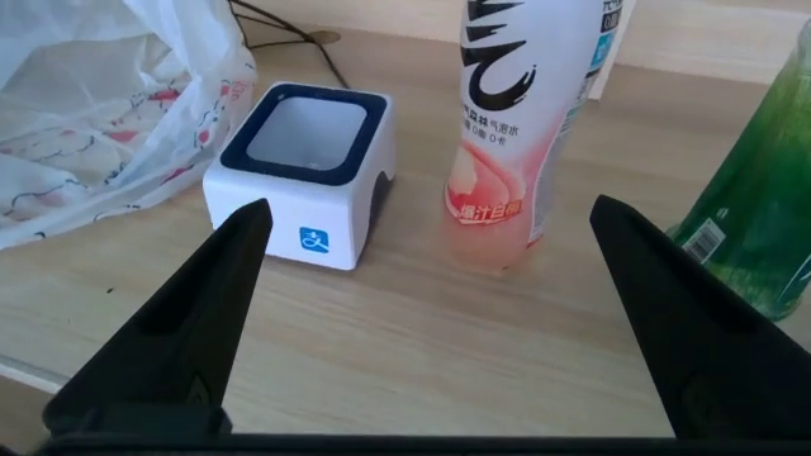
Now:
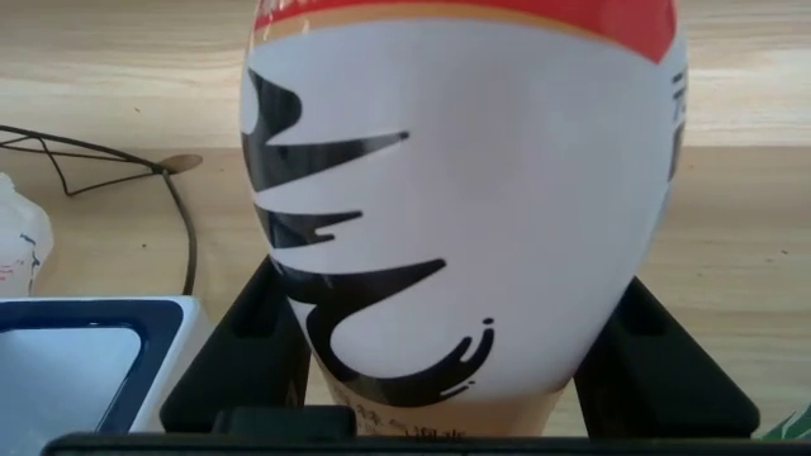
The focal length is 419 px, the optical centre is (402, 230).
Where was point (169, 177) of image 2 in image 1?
[322, 47]
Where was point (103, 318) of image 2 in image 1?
[343, 99]
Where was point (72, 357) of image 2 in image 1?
[332, 114]
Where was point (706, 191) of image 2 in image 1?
[745, 110]
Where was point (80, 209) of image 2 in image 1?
[260, 60]
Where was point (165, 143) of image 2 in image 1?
[312, 20]
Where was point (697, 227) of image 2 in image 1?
[725, 132]
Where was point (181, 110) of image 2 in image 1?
out of view
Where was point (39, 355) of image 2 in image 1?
[315, 110]
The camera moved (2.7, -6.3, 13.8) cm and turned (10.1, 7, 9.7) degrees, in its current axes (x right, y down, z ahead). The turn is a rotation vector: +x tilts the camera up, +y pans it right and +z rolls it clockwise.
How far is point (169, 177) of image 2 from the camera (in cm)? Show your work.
Same point in image 1: (322, 47)
Lens distortion: small
With the camera's turn undone = (322, 47) rotated by (-10.1, -7, -9.7) degrees = (250, 144)
Parallax in x = 250 - 169 = 81 px
Pixels from centre = 250 - 402 = -152 px
Depth = (focal length × move right - pixels from centre × move ahead) / parallax = (419 × 2.7 - (-152) × 13.8) / 81 = (1131.3 - (-2097.6)) / 81 = 3228.9 / 81 = 39.9 cm
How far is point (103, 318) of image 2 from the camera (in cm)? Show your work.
Same point in image 1: (343, 99)
Lens distortion: small
With the camera's turn undone = (343, 99) rotated by (-10.1, -7, -9.7) degrees = (278, 190)
Parallax in x = 278 - 103 = 175 px
Pixels from centre = 278 - 402 = -124 px
Depth = (focal length × move right - pixels from centre × move ahead) / parallax = (419 × 2.7 - (-124) × 13.8) / 175 = (1131.3 - (-1711.2)) / 175 = 2842.5 / 175 = 16.2 cm
